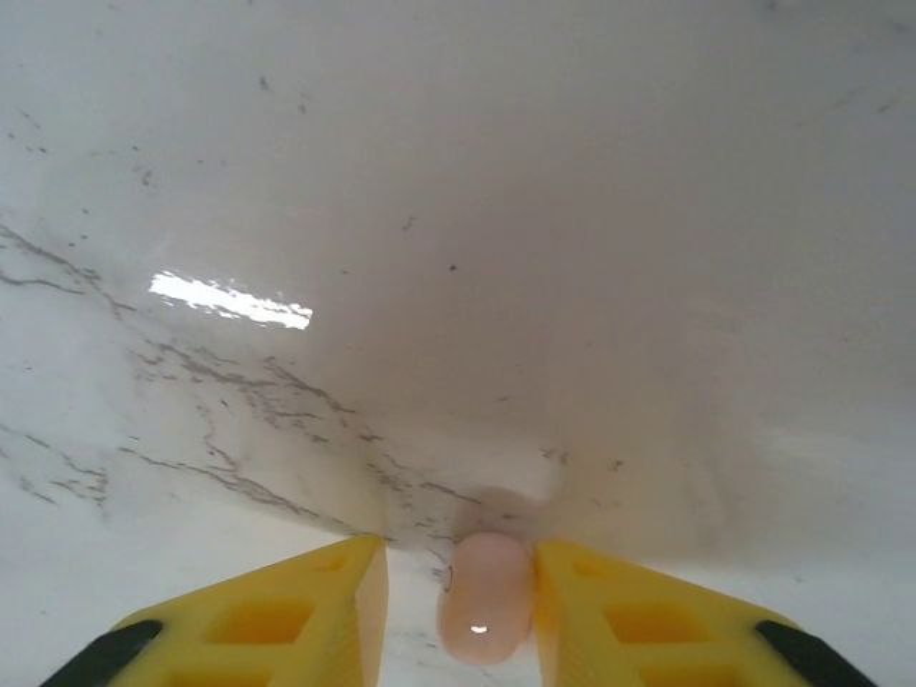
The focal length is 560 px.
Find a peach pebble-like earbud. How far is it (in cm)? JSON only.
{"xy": [488, 590], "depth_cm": 8.8}
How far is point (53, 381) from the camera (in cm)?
8.6
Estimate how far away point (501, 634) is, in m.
0.088
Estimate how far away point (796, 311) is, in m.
0.070
